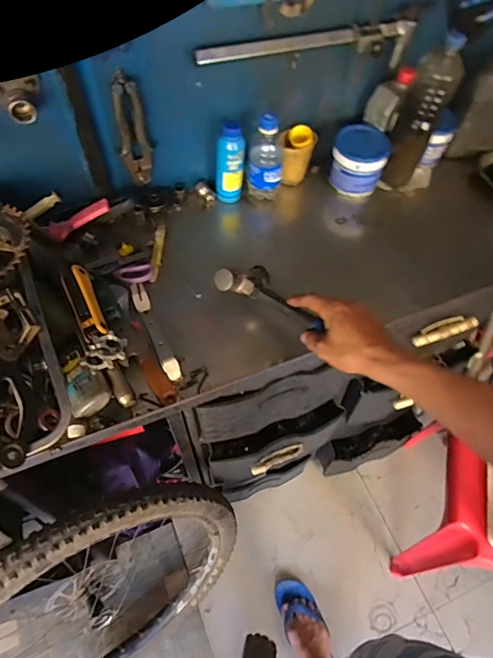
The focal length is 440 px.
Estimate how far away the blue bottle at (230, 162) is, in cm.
80.8
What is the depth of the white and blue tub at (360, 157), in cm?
85.8
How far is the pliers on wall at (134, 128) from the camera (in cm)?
71.8
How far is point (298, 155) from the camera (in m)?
0.820
